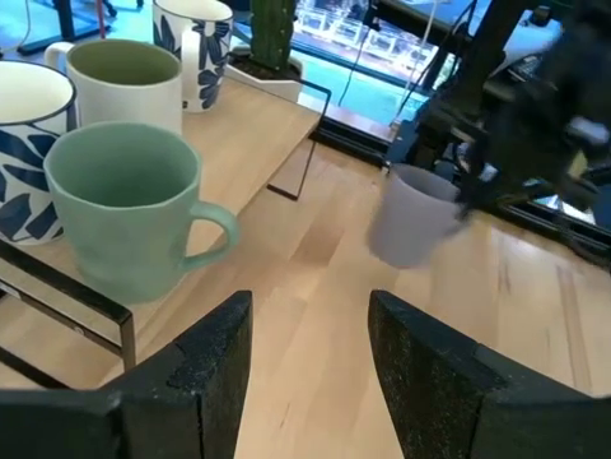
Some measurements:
(1) Give the depth of the white handle @ column 59, row 49 relative to the camera. (Unit: cm)
Solution: 35.5 centimetres
(2) Give your best guess for how wide the teal green ceramic mug @ column 121, row 166 is. (Unit: cm)
Solution: 9.0 centimetres
